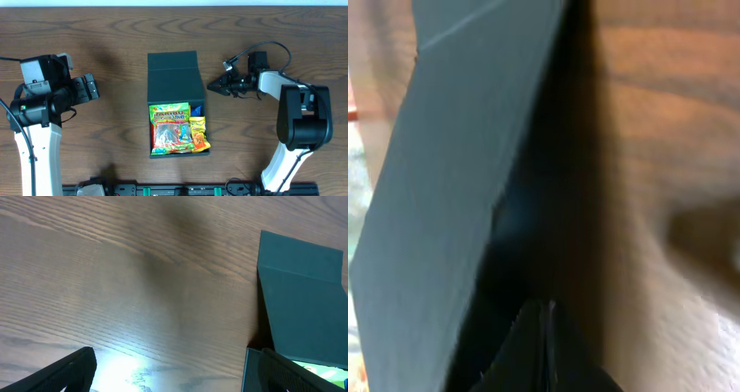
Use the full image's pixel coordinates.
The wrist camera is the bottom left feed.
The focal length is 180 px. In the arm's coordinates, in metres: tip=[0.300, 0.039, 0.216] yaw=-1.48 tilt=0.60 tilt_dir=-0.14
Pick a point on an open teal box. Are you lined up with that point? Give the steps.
Open teal box: at (304, 305)
Where the gripper would land if it went straight down: (154, 329)
Gap right in the picture ≈ 0.279 m
Gap up in the picture ≈ 0.047 m
Picture right, in the arm's axes = (cos(yaw), sin(yaw)) = (cos(-1.48), sin(-1.48)) = (0.091, -0.996)
Picture up, in the arm's axes = (-sin(yaw), cos(yaw)) = (0.996, 0.091)
Move = gap right × picture right + gap up × picture up = 0.279 × (0.091, -0.996) + 0.047 × (0.996, 0.091) = (0.072, -0.274) m
Goal = tip + move = (0.300, 0.039) + (0.072, -0.274) = (0.372, -0.235) m
Length of the move = √(0.072² + (-0.274)²) = 0.283 m
Lined up (within 0.02 m)? 0.283 ≥ 0.02, so no
